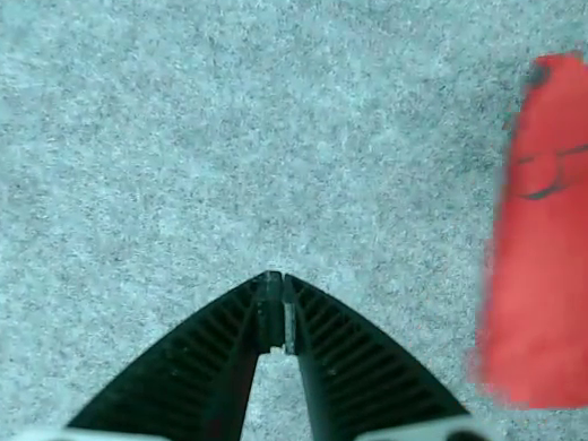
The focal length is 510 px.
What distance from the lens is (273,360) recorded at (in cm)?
24.3

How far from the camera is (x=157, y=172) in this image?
0.222 m

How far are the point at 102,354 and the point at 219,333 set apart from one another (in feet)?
0.536

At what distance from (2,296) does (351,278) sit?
16.1 cm

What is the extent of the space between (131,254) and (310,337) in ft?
0.483

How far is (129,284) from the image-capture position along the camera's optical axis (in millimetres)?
237

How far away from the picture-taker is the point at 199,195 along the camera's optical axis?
0.223 m

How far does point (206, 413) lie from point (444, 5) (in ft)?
0.579

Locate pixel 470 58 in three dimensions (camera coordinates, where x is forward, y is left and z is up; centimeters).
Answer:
(20.2, -7.0, 6.5)

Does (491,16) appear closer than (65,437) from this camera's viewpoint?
No

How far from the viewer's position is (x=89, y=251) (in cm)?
23.3

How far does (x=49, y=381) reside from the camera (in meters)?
0.253

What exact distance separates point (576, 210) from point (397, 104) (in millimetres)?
87

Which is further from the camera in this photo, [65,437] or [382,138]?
[382,138]

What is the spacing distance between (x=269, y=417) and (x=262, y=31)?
6.96 inches

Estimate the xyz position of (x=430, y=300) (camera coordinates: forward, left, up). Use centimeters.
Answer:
(23.1, -6.1, -3.5)

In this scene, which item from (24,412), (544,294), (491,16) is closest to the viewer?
(491,16)

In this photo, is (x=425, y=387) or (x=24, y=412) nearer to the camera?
(x=425, y=387)

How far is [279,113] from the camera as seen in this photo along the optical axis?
212mm

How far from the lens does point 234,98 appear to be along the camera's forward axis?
21.2 cm

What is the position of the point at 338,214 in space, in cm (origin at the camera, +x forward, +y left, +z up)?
(22.2, -1.9, 0.3)

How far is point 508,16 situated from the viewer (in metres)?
0.197

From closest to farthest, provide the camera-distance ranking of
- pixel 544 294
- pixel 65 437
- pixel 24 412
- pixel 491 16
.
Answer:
pixel 65 437 < pixel 491 16 < pixel 544 294 < pixel 24 412
